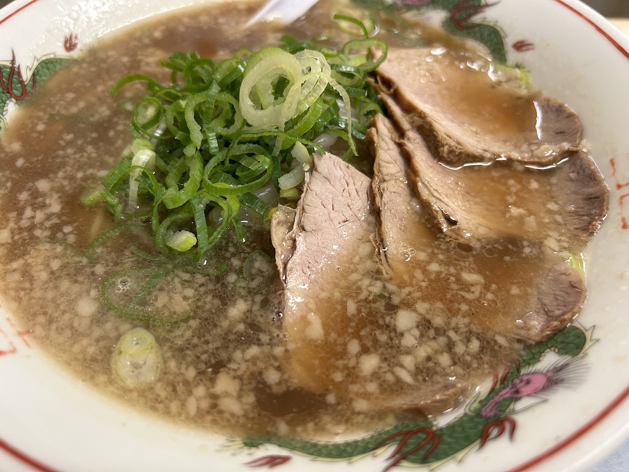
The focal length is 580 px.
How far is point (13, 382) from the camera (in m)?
0.130
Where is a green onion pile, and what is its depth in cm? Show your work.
Pixel: (235, 136)
Opposite edges: (111, 208), (386, 45)
Span in pixels = √((386 - 111)² + (208 - 45)²) = 320 px
Physical span ≈ 9.0 cm
Depth = focal length × physical span / span in pixels = 580 × 9.0 / 320 = 16.3 cm
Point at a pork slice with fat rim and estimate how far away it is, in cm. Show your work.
Pixel: (475, 108)
Opposite edges: (375, 70), (579, 148)
Span in pixels = √((579 - 375)² + (148 - 70)²) = 218 px
Physical span ≈ 7.0 cm
Depth = focal length × physical span / span in pixels = 580 × 7.0 / 218 = 18.6 cm
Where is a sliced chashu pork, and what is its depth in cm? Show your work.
Pixel: (353, 304)
Opposite edges: (315, 157), (396, 408)
Span in pixels = √((396 - 315)² + (408 - 157)²) = 264 px
Physical span ≈ 6.7 cm
Depth = focal length × physical span / span in pixels = 580 × 6.7 / 264 = 14.7 cm
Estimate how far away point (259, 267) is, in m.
0.158
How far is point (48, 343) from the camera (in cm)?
14.2
